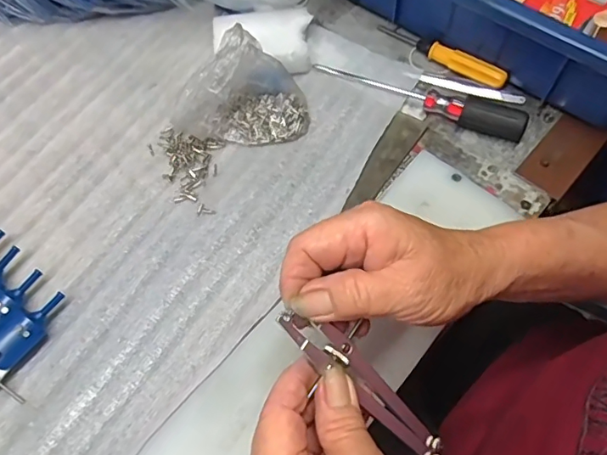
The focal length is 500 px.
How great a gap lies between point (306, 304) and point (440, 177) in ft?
0.645

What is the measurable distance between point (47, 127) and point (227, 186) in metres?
0.162

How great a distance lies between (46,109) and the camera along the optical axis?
1.385 feet

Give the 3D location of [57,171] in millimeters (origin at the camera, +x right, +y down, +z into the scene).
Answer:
(-193, -44, 394)

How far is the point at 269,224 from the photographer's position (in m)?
0.370

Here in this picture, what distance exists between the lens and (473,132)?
1.332ft

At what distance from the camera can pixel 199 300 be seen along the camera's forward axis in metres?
0.345

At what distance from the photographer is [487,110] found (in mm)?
392

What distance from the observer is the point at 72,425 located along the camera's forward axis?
0.307 metres

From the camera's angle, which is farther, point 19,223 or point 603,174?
point 603,174

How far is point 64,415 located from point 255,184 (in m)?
0.201

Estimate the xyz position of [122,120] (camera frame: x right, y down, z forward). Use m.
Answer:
(-0.150, -0.088, 0.418)

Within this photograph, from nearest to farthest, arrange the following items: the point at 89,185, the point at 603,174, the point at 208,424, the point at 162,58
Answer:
the point at 208,424 < the point at 89,185 < the point at 162,58 < the point at 603,174

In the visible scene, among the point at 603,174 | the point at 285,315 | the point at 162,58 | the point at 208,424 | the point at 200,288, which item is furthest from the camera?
the point at 603,174

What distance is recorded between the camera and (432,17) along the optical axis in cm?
42.2

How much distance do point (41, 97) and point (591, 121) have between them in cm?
45.4

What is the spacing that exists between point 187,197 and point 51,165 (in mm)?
115

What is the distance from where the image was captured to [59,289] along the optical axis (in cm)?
34.7

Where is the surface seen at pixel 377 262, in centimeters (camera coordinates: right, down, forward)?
(3.3, 1.6, 22.8)

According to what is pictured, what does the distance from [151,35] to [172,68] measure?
52mm

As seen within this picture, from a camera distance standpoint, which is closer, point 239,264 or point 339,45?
point 239,264

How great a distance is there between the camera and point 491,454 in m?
0.311

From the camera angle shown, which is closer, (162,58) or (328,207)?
(328,207)
